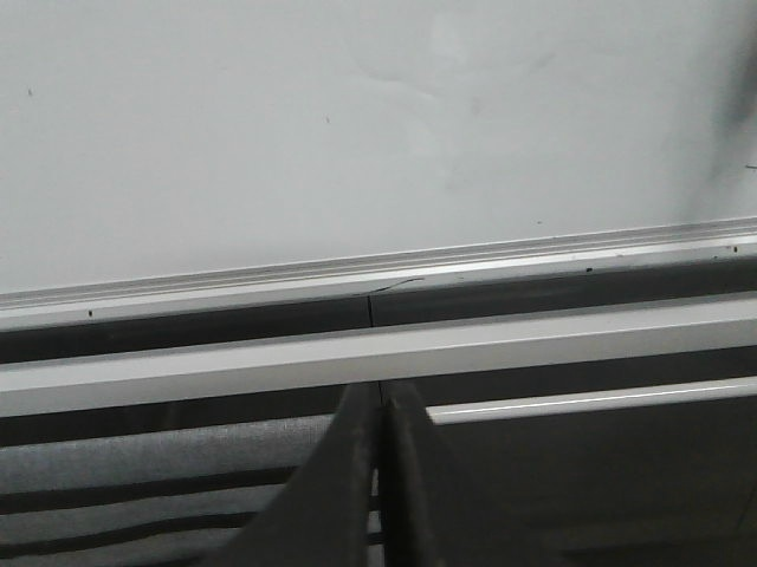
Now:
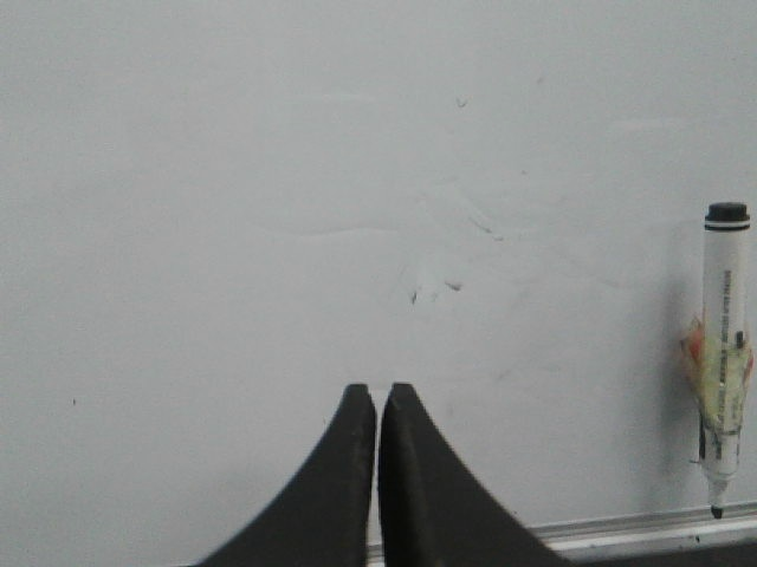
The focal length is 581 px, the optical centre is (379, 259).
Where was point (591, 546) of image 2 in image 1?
[619, 256]
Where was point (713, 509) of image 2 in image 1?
out of view
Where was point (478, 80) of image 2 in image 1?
out of view
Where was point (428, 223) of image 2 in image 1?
out of view
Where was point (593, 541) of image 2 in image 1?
[621, 251]
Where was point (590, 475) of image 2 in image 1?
[630, 181]
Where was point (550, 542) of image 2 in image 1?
[574, 253]
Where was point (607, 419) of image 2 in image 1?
[661, 116]
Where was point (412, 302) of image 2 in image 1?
out of view
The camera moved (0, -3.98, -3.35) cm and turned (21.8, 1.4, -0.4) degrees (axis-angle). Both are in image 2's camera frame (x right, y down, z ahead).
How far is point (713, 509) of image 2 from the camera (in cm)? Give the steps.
Match in image 1: out of view, so can't triangulate
Depth by eye ≈ 28.1 cm
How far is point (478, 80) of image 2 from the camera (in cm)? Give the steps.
Match in image 1: out of view, so can't triangulate
Depth by eye ≈ 23.9 cm
